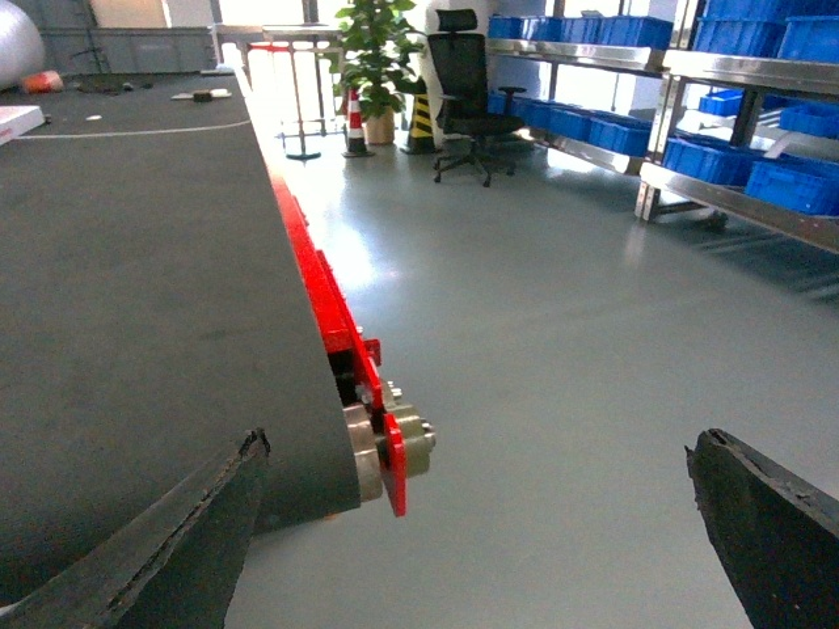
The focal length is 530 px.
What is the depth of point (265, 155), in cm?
120.5
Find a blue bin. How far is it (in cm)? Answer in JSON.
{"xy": [743, 38], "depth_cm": 228.6}
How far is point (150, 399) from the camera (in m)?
0.459
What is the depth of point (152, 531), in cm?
7.2
